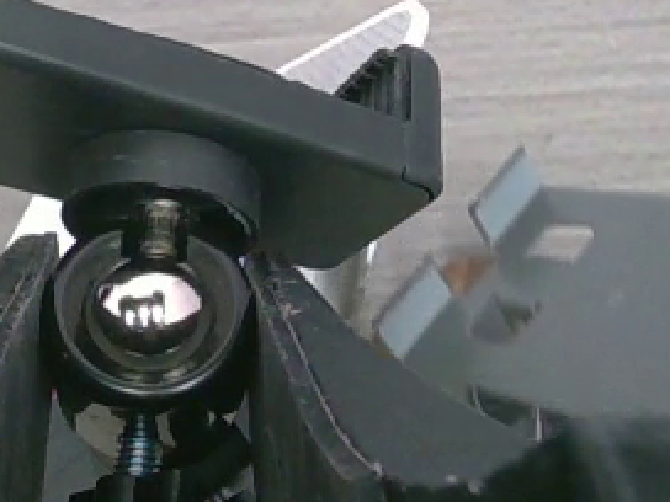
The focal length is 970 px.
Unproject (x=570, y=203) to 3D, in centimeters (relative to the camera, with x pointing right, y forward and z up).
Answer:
(6.0, 26.6, 1.3)

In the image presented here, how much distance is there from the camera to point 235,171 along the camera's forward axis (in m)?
0.122

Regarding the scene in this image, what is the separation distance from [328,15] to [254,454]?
0.818ft

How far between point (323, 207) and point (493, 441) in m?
0.060

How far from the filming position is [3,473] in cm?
9.9

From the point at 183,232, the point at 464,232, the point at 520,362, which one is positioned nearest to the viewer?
the point at 183,232

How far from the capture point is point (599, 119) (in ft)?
1.160

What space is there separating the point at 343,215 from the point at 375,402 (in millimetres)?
50

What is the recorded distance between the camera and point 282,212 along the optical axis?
0.446 feet

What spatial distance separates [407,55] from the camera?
14.0 cm

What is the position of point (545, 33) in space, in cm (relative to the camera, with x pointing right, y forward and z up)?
(7.6, 36.7, 8.1)

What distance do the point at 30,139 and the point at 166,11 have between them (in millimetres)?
245

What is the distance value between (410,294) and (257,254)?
120 millimetres

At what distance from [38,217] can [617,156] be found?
197 mm

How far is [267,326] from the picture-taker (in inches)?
4.56

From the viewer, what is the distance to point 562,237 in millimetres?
259

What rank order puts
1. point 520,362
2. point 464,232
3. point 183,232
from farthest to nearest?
point 464,232, point 520,362, point 183,232

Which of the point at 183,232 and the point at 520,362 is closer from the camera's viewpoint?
the point at 183,232

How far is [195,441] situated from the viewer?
0.417ft

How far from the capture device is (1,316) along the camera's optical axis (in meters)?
0.106

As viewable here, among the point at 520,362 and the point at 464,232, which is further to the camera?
the point at 464,232

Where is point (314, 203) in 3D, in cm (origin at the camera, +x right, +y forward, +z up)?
(-0.3, 13.3, 0.7)
